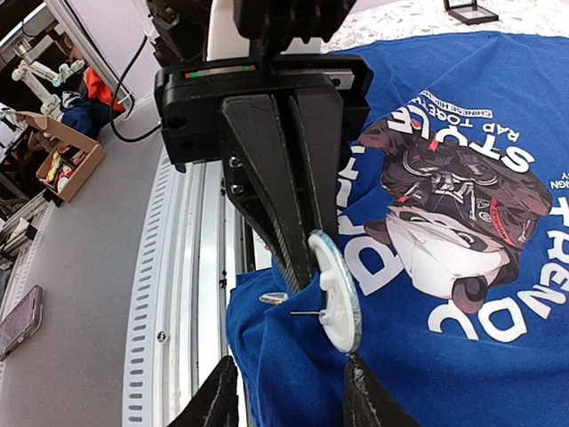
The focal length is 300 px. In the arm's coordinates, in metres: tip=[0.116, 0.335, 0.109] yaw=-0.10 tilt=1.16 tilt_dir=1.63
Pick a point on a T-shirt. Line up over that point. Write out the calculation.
T-shirt: pixel (453, 184)
Spot straight below the gripper: (290, 366)
Error right in the picture ≈ 0.109 m
Error up in the picture ≈ 0.135 m
Picture right, in the arm's axes = (cos(yaw), sin(yaw)) = (cos(-0.10), sin(-0.10)) = (0.995, -0.100)
Picture up, in the arm's axes = (-sin(yaw), cos(yaw)) = (0.100, 0.995)
Move = error right · picture right + error up · picture up = 0.109 · (0.995, -0.100) + 0.135 · (0.100, 0.995) = (0.122, 0.123) m
Target = tip + move = (0.116, 0.335) + (0.122, 0.123) = (0.238, 0.458) m
Length of the move = √(0.122² + 0.123²) = 0.173 m
Already lined up (within 0.02 m)? 0.173 ≥ 0.02, so no
